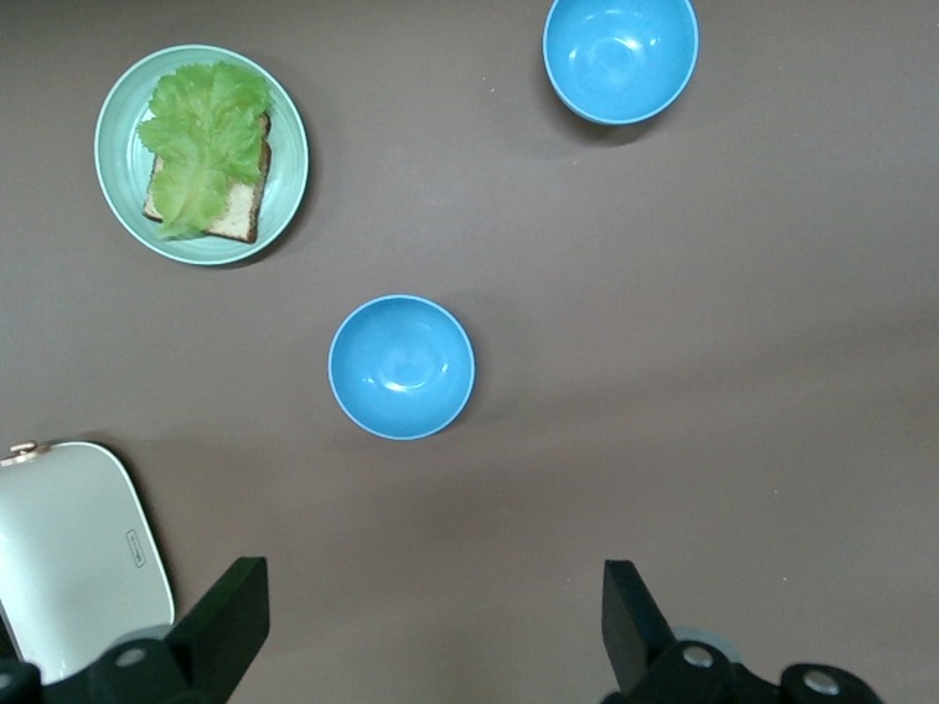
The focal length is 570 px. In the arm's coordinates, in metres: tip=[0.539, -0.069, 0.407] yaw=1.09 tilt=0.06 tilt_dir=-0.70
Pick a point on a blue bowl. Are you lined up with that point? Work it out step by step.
Blue bowl: at (402, 367)
Where the gripper would land: (468, 365)
Error right in the image ≈ -0.067 m
Error up in the image ≈ -0.007 m
Image right, in the arm's axes = (cos(yaw), sin(yaw)) = (cos(1.09), sin(1.09)) = (0.462, 0.887)
Image up, in the arm's axes = (-sin(yaw), cos(yaw)) = (-0.887, 0.462)
Move = error right · image right + error up · image up = -0.067 · (0.462, 0.887) + (-0.007) · (-0.887, 0.462) = (-0.025, -0.063) m
New position = tip + move = (0.539, -0.069) + (-0.025, -0.063) = (0.514, -0.132) m
Length of the move = √((-0.025)² + (-0.063)²) = 0.068 m
Lined up (within 0.02 m)? 0.068 ≥ 0.02, so no
